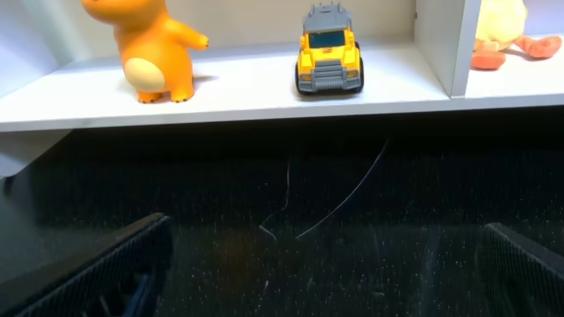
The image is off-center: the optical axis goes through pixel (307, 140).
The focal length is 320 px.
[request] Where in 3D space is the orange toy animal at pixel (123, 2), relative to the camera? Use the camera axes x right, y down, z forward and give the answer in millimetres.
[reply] [-154, -116, 265]
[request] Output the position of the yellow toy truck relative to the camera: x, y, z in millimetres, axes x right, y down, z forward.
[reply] [19, -64, 279]
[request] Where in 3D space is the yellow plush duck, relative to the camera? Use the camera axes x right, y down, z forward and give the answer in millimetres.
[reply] [197, -129, 316]
